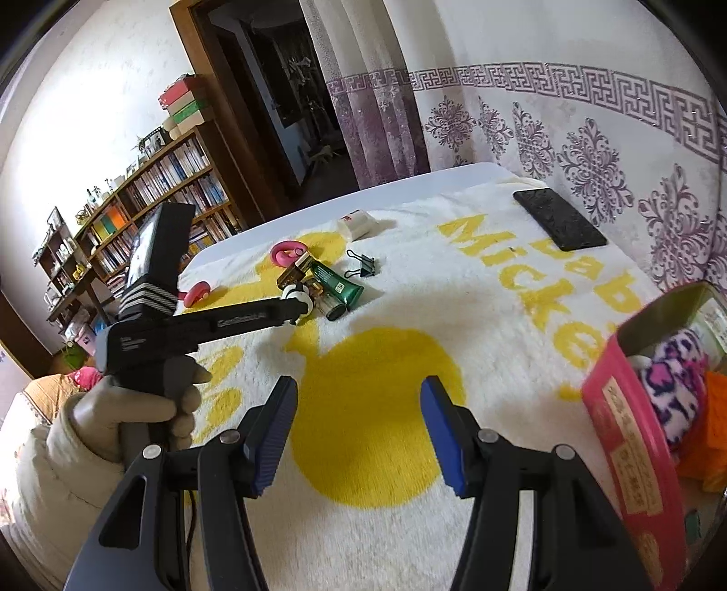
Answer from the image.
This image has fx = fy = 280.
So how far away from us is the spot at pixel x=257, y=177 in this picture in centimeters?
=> roughly 154.3 centimetres
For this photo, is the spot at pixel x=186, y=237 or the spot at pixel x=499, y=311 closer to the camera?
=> the spot at pixel x=186, y=237
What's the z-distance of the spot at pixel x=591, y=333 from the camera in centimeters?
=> roughly 17.1 centimetres
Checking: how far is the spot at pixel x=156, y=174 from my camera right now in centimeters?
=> roughly 125.7 centimetres
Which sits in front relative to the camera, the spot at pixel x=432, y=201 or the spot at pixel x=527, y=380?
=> the spot at pixel x=527, y=380
